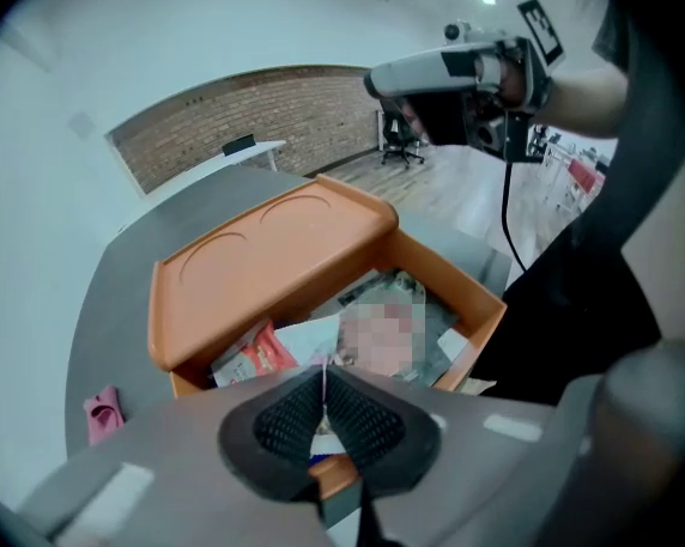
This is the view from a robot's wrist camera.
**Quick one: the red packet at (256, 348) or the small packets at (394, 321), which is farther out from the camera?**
The small packets.

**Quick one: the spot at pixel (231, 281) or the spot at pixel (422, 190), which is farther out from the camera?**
The spot at pixel (422, 190).

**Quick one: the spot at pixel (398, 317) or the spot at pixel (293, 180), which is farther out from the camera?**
The spot at pixel (293, 180).

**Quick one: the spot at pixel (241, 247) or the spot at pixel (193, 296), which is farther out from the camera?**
The spot at pixel (241, 247).

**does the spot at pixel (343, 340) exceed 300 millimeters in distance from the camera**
Nope.

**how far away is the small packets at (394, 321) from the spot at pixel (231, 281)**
Roughly 144 millimeters.

